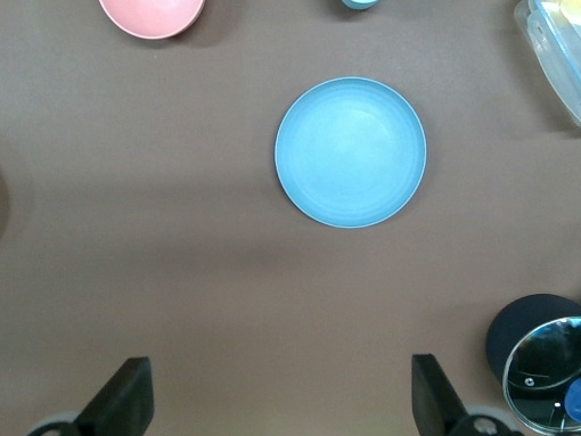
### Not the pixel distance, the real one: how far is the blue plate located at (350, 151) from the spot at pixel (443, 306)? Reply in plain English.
I get 266 mm.

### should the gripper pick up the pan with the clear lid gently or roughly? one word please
gently

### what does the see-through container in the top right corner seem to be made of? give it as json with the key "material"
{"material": "clear plastic or glass"}

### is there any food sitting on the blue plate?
no, the blue plate is empty.

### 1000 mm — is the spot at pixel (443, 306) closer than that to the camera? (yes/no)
Yes

